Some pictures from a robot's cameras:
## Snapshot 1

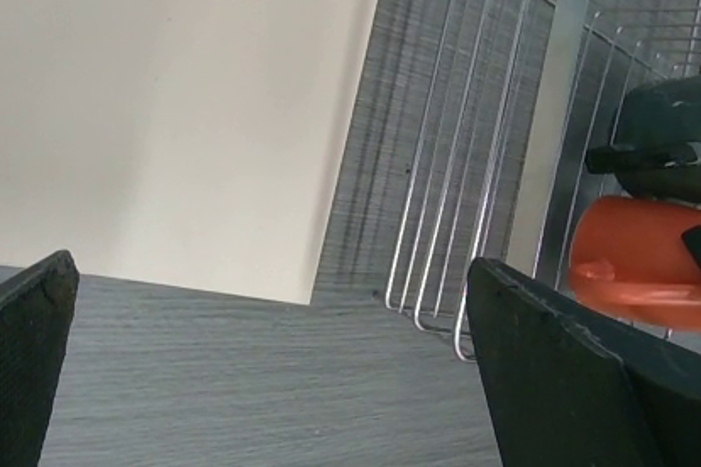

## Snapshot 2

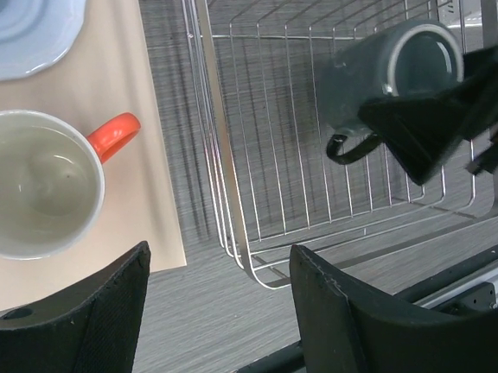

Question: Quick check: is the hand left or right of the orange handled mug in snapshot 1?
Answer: Left.

